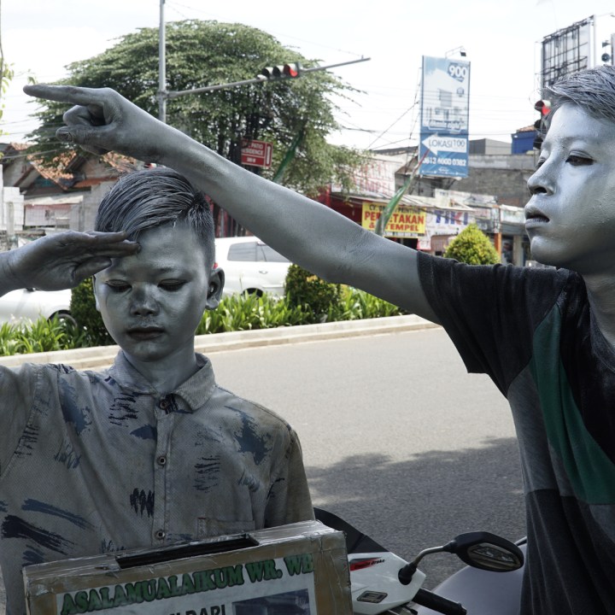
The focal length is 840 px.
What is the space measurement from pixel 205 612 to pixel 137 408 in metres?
0.54

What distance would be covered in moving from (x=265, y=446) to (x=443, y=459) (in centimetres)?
448

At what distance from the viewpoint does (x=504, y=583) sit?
2.15 m

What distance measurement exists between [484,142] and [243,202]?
4501 centimetres

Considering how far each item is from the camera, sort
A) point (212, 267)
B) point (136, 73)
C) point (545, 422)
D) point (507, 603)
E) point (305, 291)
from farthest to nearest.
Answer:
point (136, 73) → point (305, 291) → point (507, 603) → point (212, 267) → point (545, 422)

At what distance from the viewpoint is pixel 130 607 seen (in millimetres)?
1087

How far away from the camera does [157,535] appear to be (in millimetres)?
1466

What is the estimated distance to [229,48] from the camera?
90.0ft

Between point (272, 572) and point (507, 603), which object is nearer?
point (272, 572)

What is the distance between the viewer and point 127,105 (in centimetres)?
144

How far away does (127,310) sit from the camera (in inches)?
61.6

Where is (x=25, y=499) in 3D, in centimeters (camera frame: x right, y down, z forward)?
(-49, 33, 145)

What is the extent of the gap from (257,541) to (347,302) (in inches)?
462

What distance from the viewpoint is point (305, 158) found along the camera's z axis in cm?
2816

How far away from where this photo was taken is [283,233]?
1.50 m

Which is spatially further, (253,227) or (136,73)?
(136,73)

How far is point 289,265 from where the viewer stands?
13164 millimetres

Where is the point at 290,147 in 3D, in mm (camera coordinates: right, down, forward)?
(-554, -5324, 27859)

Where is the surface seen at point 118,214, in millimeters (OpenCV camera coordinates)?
(-371, -182, 1646)

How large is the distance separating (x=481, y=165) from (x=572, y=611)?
3771 centimetres

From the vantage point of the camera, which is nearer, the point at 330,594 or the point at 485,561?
the point at 330,594

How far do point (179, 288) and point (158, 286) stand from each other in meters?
0.04

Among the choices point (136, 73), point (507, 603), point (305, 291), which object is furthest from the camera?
point (136, 73)
